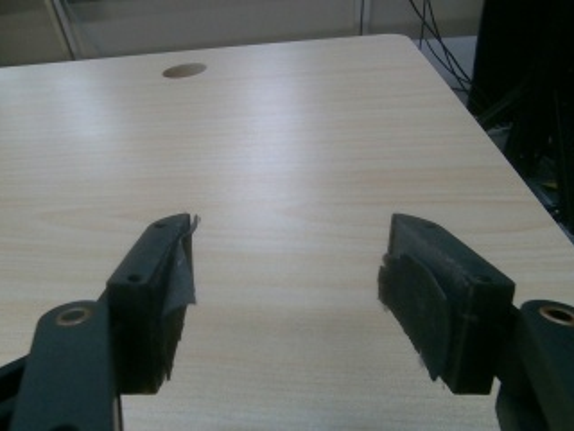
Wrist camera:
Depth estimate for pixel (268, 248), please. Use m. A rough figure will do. I'd estimate 0.20 metres.
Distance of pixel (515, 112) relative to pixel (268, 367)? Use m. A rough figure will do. Looks like 1.34 metres.
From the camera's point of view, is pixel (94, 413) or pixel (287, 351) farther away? The more distant is pixel (287, 351).
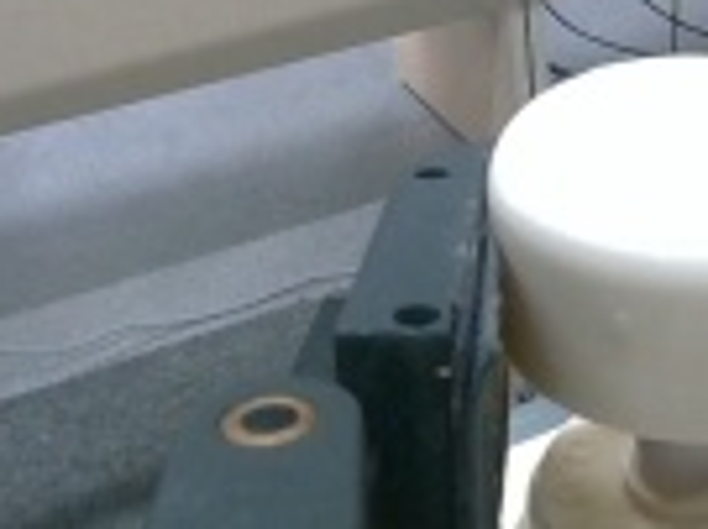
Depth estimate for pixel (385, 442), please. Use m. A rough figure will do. I'd estimate 0.08 metres.
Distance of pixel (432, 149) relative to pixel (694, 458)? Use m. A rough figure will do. Looks like 1.94 metres.
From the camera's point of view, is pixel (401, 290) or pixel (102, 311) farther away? The more distant is pixel (102, 311).
